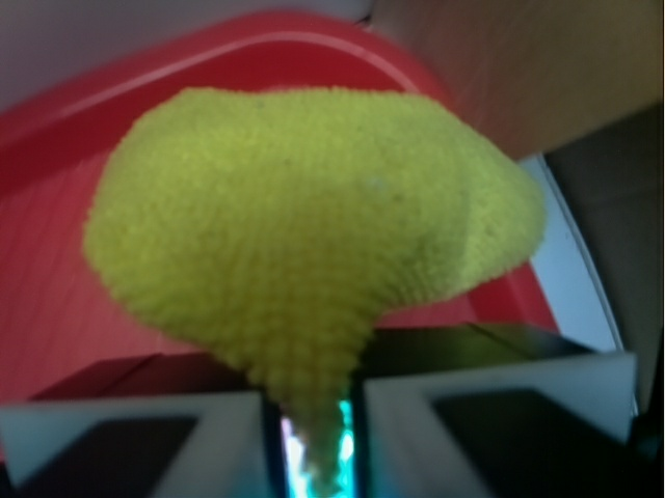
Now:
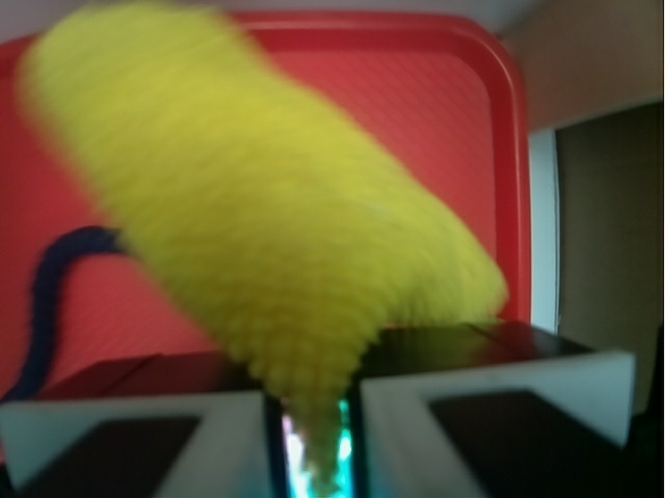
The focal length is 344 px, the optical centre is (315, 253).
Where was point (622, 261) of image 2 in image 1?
out of view
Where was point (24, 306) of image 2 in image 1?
out of view
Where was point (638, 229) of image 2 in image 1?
out of view
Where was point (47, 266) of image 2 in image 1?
out of view
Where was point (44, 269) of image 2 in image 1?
out of view
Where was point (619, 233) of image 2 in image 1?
out of view
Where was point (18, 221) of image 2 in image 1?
out of view
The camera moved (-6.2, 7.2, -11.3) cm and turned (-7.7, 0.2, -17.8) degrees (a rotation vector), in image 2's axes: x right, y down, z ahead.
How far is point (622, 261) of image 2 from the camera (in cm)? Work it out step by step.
Match in image 1: out of view, so can't triangulate
Depth by eye: about 20.2 cm
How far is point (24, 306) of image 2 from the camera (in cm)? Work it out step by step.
Match in image 1: out of view, so can't triangulate
Depth by eye: about 20.0 cm
